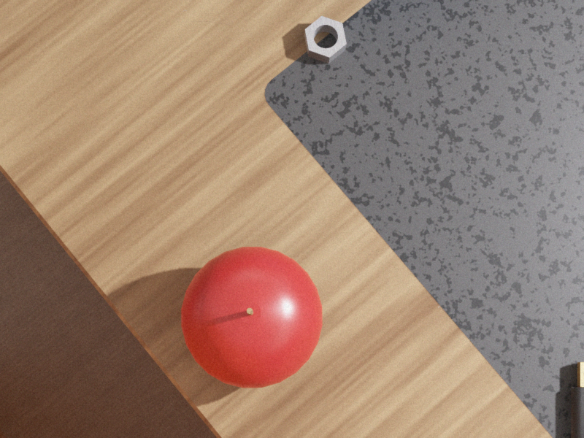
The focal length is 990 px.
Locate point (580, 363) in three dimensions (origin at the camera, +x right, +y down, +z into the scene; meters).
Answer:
(0.139, 0.070, 0.476)

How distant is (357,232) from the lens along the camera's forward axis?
49.4 cm

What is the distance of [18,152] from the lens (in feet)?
1.64

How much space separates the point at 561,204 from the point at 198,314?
0.636 ft

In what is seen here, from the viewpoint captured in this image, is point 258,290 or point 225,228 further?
point 225,228

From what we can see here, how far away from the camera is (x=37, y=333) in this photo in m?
1.13

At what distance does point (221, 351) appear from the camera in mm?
430

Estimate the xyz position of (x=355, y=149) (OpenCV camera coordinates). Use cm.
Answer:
(3.2, -3.5, 50.1)

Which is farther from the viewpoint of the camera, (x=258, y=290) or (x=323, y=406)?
(x=323, y=406)

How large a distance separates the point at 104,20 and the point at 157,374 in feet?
2.22

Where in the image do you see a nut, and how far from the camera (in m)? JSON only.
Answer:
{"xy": [331, 28], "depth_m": 0.504}

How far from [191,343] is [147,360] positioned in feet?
2.31

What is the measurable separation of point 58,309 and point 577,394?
775 millimetres

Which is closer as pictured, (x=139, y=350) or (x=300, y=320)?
(x=300, y=320)

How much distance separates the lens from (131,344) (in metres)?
1.13

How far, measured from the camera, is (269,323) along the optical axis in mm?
427

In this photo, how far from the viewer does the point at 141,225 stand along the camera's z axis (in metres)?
0.49

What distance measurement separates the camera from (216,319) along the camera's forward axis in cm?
42.9
